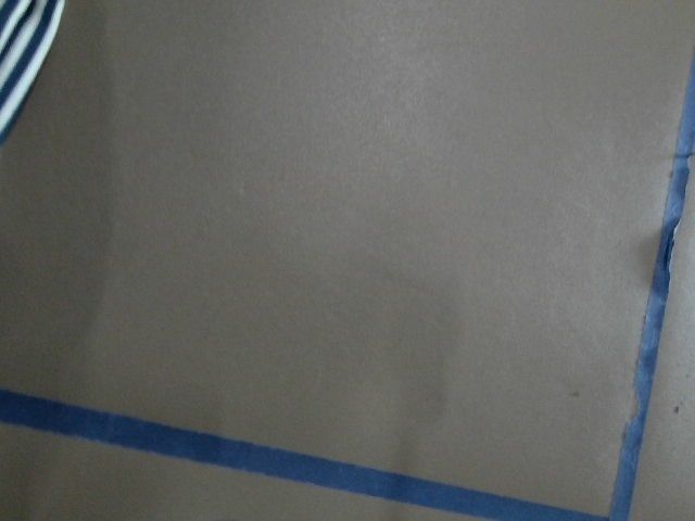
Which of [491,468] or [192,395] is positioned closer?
[192,395]

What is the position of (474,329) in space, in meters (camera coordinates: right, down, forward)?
(0.052, 0.030, 0.210)

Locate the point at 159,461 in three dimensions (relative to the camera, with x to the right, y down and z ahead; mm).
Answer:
(-65, 69, 171)

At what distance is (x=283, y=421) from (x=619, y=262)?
168mm

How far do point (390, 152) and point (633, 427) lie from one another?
167 millimetres

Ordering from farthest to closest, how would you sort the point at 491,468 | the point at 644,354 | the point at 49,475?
the point at 644,354 → the point at 491,468 → the point at 49,475

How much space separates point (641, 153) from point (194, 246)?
0.211m

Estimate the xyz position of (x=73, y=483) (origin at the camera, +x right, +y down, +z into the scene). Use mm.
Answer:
(-90, 73, 163)

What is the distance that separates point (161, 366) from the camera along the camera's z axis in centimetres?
17.3

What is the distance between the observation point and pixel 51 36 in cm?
16.9

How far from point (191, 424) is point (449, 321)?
0.106 m

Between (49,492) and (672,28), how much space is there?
1.108 ft

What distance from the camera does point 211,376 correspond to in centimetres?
17.9

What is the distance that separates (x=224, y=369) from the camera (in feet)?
0.592

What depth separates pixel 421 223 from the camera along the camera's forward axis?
20.7 centimetres

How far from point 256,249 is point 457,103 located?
107 millimetres

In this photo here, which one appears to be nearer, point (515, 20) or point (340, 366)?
point (340, 366)

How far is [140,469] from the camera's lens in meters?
0.169

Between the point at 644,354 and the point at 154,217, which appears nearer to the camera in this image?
the point at 154,217

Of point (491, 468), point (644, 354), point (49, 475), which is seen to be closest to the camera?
point (49, 475)

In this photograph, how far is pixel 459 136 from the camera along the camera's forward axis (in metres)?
0.215

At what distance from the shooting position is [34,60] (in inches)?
6.57

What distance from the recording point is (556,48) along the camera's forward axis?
23.3cm
